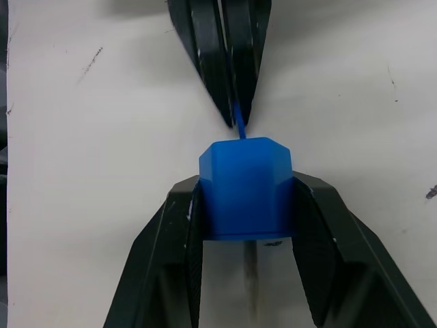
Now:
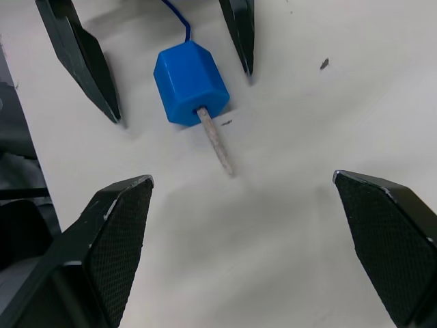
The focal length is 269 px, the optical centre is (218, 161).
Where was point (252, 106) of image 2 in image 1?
hidden
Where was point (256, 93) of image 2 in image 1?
hidden
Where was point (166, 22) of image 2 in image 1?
hidden
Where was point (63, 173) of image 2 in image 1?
[35, 248]
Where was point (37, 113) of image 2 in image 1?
[26, 152]
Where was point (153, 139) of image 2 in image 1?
hidden
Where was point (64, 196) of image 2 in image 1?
[27, 285]
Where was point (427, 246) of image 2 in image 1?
on the gripper
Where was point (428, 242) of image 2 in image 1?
on the gripper
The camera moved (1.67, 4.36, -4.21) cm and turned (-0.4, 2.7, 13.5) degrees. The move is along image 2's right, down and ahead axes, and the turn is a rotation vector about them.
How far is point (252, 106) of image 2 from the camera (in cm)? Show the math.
In image 1: hidden, so can't triangulate
Depth ≈ 14.2 cm
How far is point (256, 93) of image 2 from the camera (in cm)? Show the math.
In image 1: hidden, so can't triangulate
Depth ≈ 14.4 cm
